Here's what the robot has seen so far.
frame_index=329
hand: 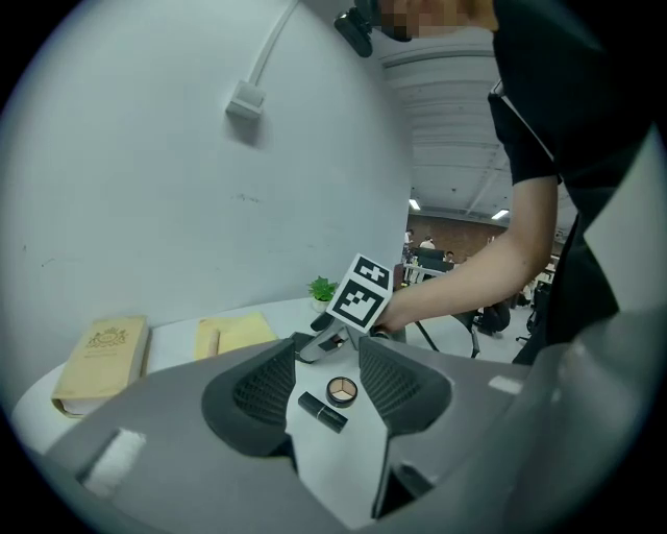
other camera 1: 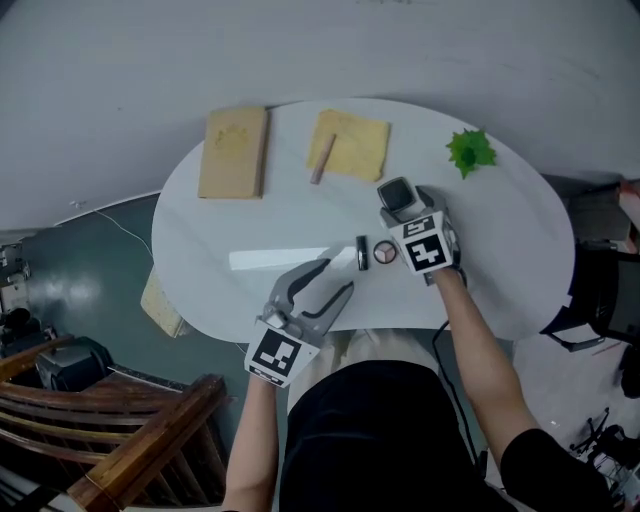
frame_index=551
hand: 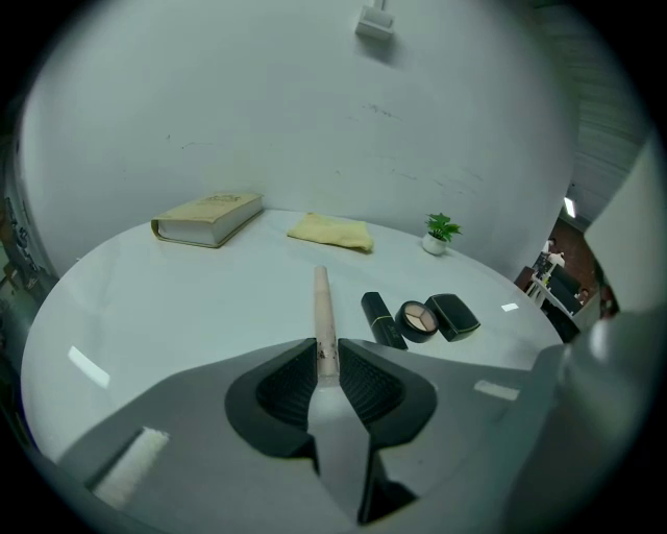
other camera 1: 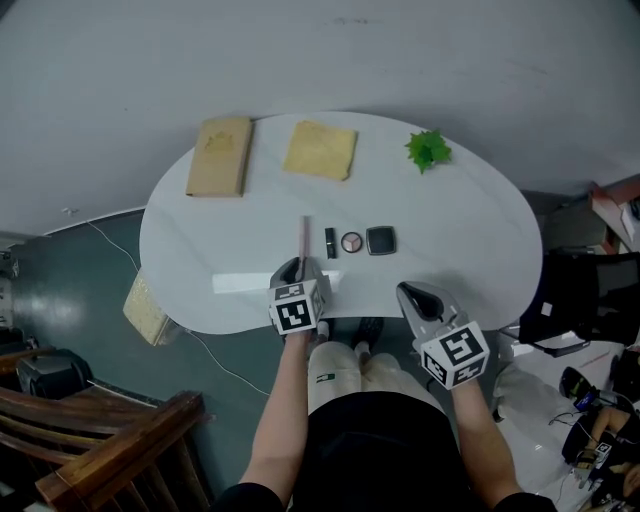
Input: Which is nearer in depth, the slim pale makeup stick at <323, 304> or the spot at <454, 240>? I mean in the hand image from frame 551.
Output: The slim pale makeup stick at <323, 304>
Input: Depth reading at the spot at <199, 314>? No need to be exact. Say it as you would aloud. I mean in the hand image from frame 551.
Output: Thirteen centimetres
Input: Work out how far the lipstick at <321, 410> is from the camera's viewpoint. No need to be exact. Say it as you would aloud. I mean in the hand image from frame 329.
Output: Seventeen centimetres
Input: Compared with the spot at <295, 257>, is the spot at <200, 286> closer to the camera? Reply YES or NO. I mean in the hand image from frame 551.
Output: YES
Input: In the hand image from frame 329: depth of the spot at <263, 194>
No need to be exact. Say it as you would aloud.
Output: Forty-two centimetres
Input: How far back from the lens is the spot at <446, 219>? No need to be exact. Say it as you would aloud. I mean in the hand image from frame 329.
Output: Four hundred seventy-four centimetres
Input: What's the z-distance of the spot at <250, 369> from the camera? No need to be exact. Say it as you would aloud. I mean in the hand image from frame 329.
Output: Seven centimetres
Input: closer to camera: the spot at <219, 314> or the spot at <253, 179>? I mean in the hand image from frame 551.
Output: The spot at <219, 314>
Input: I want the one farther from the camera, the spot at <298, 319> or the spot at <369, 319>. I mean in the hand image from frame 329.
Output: The spot at <298, 319>
